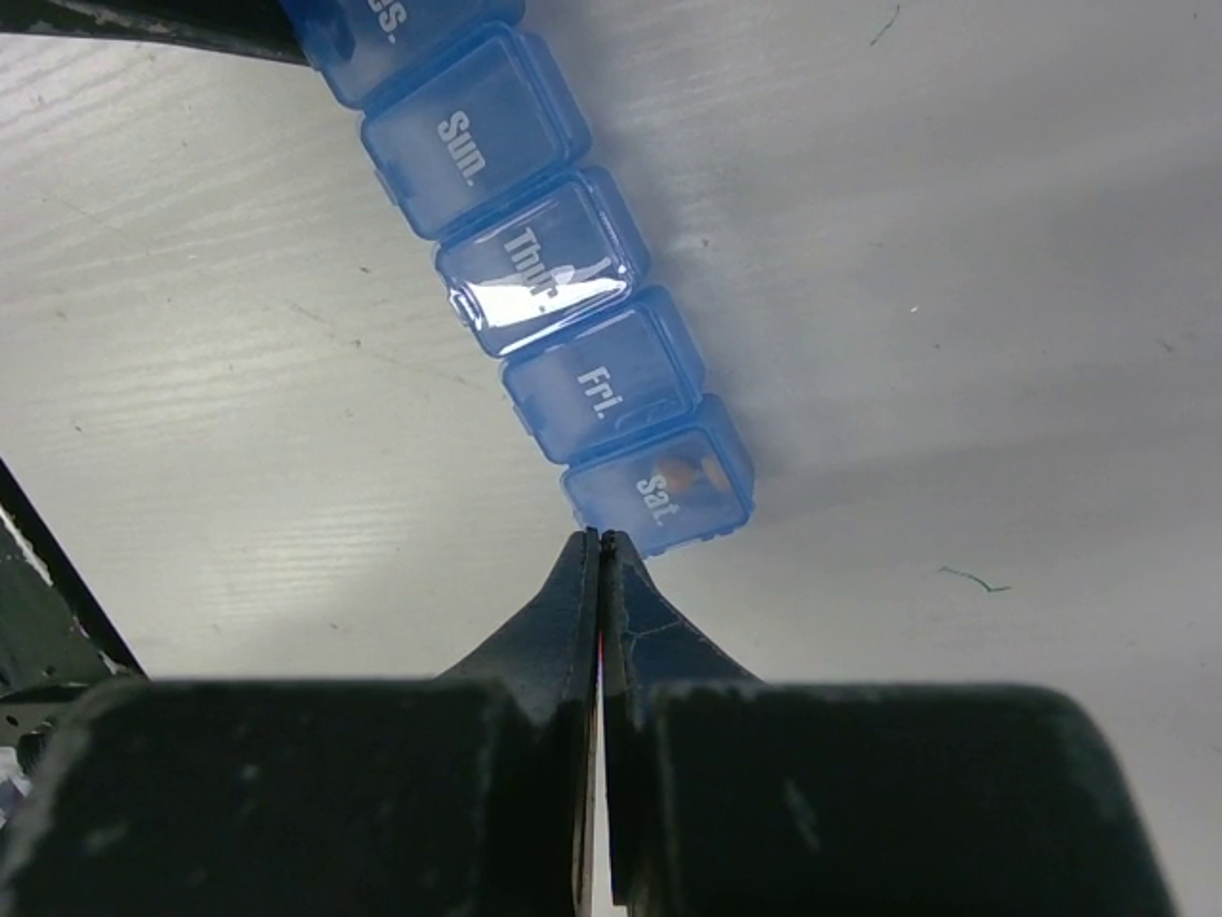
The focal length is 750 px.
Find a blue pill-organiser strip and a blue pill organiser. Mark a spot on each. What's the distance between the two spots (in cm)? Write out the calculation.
Blue pill-organiser strip: pixel (472, 125), depth ≈ 14.5 cm
Blue pill organiser: pixel (566, 256), depth ≈ 15.3 cm
Offset in the image plane ≈ 3.0 cm
Depth offset = 15.3 - 14.5 = 0.8 cm
Straight-line distance = √(offset in the image plane² + depth offset²) = √(3.0² + 0.8²) = 3.1 cm
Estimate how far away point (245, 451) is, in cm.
23.2
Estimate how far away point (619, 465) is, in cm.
17.3
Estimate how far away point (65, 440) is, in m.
0.251
